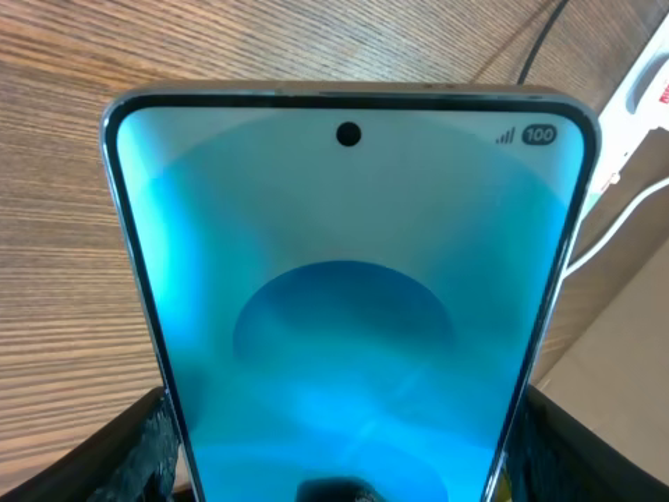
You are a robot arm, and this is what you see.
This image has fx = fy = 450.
- How far apart are the spot at (63, 301) and the spot at (41, 60) in real space, point to point (cm)? Leave out the unit.
= 11.8
- Estimate the distance between the camera and the spot at (527, 314). Answer in cm. Leave out the unit.
= 7.6
- Length of the straight line joining the spot at (563, 48) and the spot at (354, 318) (cm)? Leave out the unit.
= 30.6
- Compute the norm of the vector from the spot at (527, 314) to the spot at (314, 239). Answer in cm. Leave out the unit.
= 3.8
- What's the camera depth reading for the spot at (354, 318) (cm)? Leave out the unit.
= 7.7
- What depth would a depth sensor at the camera report for the spot at (572, 264) (cm)? Leave out the unit.
= 53.9
